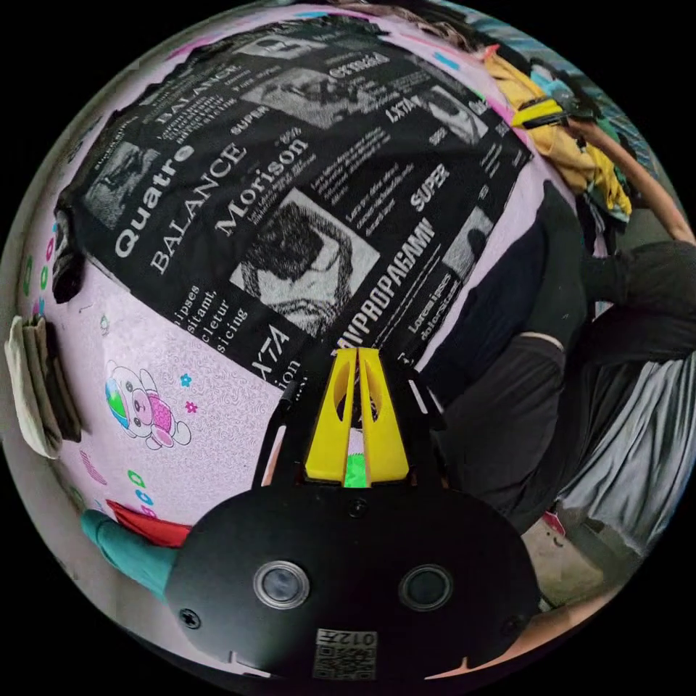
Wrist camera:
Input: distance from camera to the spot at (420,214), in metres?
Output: It's about 0.189 m away.
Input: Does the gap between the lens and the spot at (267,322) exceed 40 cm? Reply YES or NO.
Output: NO
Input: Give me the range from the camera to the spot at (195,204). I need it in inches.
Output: I'd say 5.1 in.
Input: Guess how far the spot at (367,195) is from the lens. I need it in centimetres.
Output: Roughly 17.2 cm from the viewpoint.
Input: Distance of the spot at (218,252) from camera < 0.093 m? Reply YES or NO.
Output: NO
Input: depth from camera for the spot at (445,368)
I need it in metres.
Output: 0.249 m from the camera.
